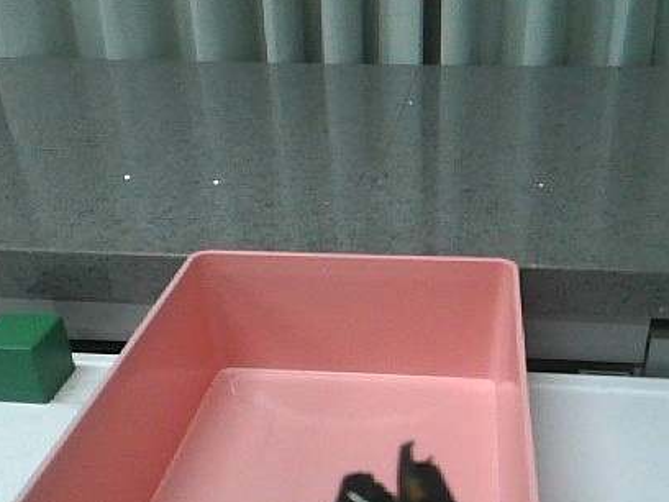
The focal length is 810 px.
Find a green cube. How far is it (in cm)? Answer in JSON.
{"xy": [25, 363], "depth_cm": 59.2}
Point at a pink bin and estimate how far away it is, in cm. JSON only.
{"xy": [279, 374], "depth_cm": 63.0}
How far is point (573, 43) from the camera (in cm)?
115.0
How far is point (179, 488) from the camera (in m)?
0.52
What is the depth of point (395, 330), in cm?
60.6
